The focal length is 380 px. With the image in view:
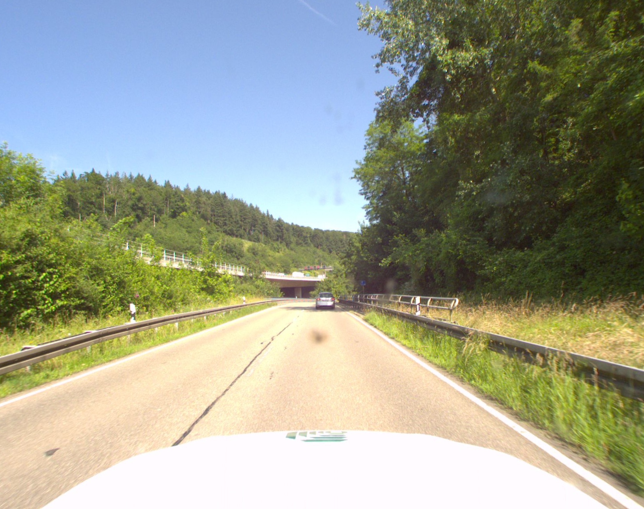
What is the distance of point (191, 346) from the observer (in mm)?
10787

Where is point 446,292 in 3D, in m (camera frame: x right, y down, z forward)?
(6.75, 2.08, 20.76)

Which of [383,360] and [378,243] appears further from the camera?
[378,243]

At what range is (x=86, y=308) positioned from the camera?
13123mm

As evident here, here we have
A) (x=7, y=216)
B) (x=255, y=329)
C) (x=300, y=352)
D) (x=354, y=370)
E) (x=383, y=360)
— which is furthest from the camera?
(x=255, y=329)

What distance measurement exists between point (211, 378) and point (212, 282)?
88.0 feet

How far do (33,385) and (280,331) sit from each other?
9.21m

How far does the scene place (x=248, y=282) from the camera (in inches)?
2241

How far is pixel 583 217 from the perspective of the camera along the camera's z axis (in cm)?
1443

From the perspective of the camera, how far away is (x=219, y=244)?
108 ft

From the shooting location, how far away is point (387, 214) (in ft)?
113

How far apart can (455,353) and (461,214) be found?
1622 cm

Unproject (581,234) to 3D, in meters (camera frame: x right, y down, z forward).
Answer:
(9.11, -0.66, 13.73)

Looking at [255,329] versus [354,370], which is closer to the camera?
[354,370]

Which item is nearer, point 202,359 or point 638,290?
point 202,359

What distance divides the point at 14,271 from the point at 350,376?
9.11 meters

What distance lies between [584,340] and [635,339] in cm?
77

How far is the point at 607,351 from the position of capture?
5.77 m

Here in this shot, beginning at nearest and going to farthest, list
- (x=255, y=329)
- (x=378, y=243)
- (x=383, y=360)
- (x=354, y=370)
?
(x=354, y=370) < (x=383, y=360) < (x=255, y=329) < (x=378, y=243)

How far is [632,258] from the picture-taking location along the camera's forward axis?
12.1 meters

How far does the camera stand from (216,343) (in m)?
11.4

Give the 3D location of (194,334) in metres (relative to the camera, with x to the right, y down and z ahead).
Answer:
(-4.89, 3.02, 14.05)

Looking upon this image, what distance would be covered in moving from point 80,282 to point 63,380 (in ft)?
22.1
